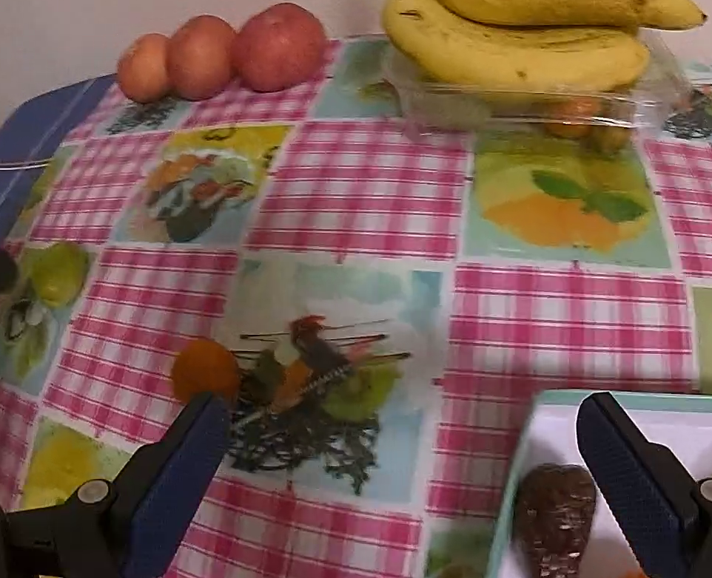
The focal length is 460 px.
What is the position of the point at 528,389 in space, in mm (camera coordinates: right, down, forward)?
(78, 47, 195)

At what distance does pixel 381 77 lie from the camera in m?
0.342

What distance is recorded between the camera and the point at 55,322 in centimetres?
28.0

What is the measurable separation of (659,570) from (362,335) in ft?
0.587

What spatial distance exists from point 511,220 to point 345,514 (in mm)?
173

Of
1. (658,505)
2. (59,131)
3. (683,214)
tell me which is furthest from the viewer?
(59,131)

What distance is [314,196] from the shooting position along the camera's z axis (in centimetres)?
27.8

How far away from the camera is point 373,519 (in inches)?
7.13

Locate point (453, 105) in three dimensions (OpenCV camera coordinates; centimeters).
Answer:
(5.6, -10.8, 24.7)

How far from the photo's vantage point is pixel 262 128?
33.4 centimetres

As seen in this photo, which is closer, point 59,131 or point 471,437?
point 471,437

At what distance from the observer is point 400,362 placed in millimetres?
215

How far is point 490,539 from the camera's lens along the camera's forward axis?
0.542 ft

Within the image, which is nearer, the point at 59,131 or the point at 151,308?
the point at 151,308

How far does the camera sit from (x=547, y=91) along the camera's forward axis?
21.9 cm

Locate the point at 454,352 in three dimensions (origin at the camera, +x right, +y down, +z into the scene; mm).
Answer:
(47, 30, 212)

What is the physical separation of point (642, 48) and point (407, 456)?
0.912ft

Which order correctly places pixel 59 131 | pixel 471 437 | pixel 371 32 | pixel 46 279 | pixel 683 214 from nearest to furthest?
1. pixel 471 437
2. pixel 683 214
3. pixel 46 279
4. pixel 371 32
5. pixel 59 131

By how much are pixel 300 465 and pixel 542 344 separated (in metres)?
0.128

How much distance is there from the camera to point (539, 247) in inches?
8.80

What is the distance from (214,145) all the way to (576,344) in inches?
11.49

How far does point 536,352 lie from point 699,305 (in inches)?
3.73

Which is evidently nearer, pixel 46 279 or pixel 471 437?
pixel 471 437
